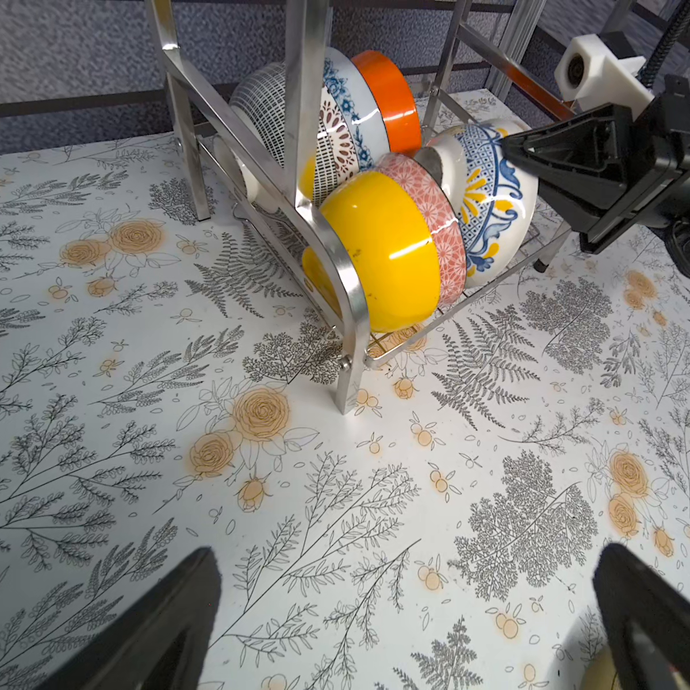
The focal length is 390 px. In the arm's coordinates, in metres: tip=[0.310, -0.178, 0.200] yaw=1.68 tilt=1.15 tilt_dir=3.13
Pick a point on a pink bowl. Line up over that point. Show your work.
Pink bowl: pixel (434, 214)
Spot straight below the gripper: (328, 625)
Offset right in the image ≈ 0.032 m
Offset up in the image ≈ 0.199 m
Image right, in the arm's axes = (cos(yaw), sin(yaw)) = (cos(1.68), sin(1.68)) = (-0.109, 0.994)
Image up, in the arm's axes = (-sin(yaw), cos(yaw)) = (-0.994, -0.109)
Move = offset right × image right + offset up × image up = 0.032 × (-0.109, 0.994) + 0.199 × (-0.994, -0.109) = (-0.201, 0.010) m
New position = tip + move = (0.310, -0.178) + (-0.201, 0.010) = (0.109, -0.168) m
Length of the move = √((-0.201)² + 0.010²) = 0.201 m
Already lined up (within 0.02 m)? 0.201 ≥ 0.02, so no
